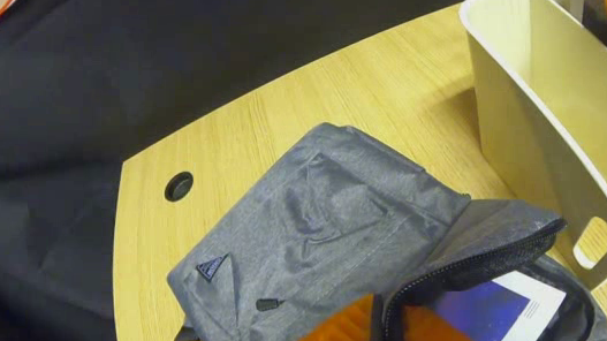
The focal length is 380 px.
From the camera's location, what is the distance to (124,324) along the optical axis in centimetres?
45.9

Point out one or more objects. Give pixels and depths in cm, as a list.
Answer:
- pale wooden table (343, 85): 54.4 cm

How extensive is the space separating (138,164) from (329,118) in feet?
1.28

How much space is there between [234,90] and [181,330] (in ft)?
1.39

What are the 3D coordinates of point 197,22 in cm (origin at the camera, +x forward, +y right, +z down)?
(46.7, -15.8, -23.1)

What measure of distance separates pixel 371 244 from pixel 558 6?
30.5cm

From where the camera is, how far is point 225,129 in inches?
23.62

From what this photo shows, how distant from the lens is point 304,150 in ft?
1.45

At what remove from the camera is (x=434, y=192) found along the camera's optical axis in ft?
1.10

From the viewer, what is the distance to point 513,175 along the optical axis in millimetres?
316

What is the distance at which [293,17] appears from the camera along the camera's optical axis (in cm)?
50.2

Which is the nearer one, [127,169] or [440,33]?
[440,33]

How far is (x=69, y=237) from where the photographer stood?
0.73 meters

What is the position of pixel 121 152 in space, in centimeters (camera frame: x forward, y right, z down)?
(64.6, -35.3, -3.5)

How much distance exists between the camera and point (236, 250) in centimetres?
39.9

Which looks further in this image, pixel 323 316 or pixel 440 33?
pixel 440 33

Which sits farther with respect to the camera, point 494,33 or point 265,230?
point 265,230

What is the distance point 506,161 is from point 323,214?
0.20m
